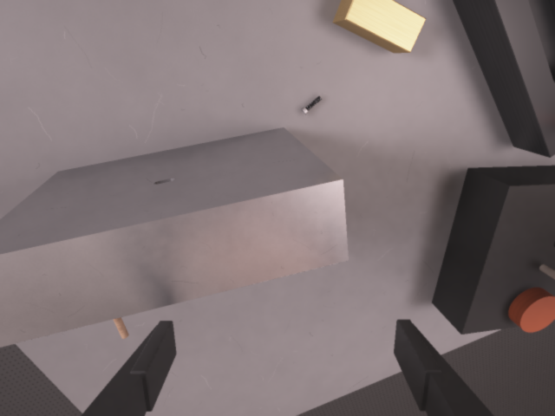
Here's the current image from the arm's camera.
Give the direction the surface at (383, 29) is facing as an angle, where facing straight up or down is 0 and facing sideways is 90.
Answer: About 0 degrees
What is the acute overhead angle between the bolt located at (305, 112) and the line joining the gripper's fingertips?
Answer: About 37 degrees
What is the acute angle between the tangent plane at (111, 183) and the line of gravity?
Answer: About 0 degrees
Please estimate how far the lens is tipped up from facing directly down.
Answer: About 27 degrees
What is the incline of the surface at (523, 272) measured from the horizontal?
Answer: About 0 degrees
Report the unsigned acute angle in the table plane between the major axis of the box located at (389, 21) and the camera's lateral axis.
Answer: About 21 degrees
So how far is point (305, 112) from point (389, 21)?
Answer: About 8 cm
